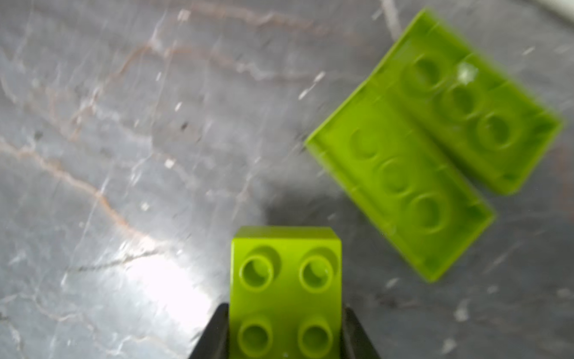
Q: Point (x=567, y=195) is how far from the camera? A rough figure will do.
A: About 0.12 meters
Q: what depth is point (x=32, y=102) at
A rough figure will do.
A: About 0.12 meters
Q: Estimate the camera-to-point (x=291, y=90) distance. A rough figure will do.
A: About 0.12 meters
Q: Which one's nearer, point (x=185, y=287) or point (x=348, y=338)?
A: Point (x=348, y=338)
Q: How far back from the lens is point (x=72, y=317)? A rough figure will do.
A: About 0.12 meters
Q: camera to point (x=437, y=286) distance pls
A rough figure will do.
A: About 0.12 meters
